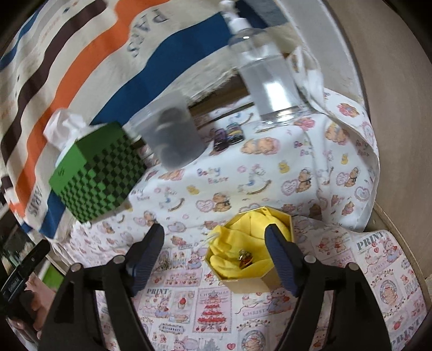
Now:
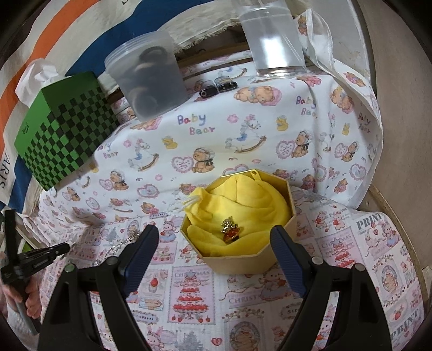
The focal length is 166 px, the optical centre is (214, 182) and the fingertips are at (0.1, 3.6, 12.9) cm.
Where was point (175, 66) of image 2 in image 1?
[190, 122]
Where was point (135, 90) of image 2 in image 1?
[159, 146]
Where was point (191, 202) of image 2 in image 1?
[212, 238]
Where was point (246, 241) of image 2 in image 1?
[257, 265]
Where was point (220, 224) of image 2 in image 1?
[237, 253]
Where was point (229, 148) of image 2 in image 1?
[241, 192]
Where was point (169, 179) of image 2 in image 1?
[194, 217]
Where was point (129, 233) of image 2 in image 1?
[160, 262]
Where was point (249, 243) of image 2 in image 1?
[259, 267]
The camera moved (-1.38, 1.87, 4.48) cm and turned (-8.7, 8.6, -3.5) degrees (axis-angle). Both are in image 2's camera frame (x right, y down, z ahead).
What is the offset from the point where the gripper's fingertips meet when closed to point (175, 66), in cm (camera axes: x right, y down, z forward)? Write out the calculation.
In image 1: (190, 122)
Lens distortion: too large to triangulate
Depth by eye ~ 16.7 cm
Right of the camera ~ -5.0 cm
Down from the camera ~ -14.7 cm
From the fingertips = (right, down, depth) - fingertips = (-5.0, -14.7, 16.7) - (0.1, 3.6, 12.9) = (-5.1, -18.3, 3.8) cm
Between the fingers? no
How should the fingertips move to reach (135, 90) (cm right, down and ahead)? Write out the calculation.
In image 1: (159, 146)
Lens distortion: too large to triangulate
Depth by eye ~ 16.1 cm
Right of the camera ~ -9.7 cm
Down from the camera ~ -11.2 cm
From the fingertips = (right, down, depth) - fingertips = (-9.7, -11.2, 16.1) - (0.1, 3.6, 12.9) = (-9.8, -14.8, 3.2) cm
Between the fingers? no
